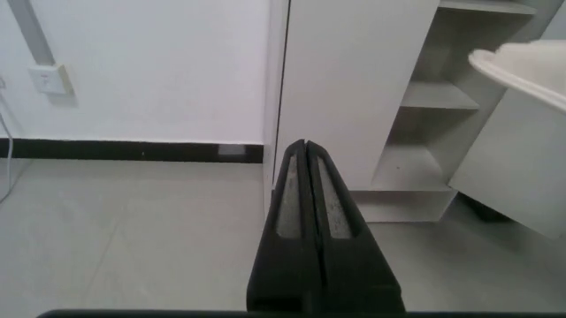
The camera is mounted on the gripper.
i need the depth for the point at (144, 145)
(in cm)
Roughly 97 cm from the viewpoint.

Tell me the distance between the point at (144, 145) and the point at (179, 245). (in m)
Somewhere around 0.38 m.

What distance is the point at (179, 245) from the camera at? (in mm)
About 796 mm.

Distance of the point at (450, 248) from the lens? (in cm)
Looks like 89 cm.

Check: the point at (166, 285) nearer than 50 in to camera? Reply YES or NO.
YES

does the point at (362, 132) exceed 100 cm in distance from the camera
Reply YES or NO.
NO

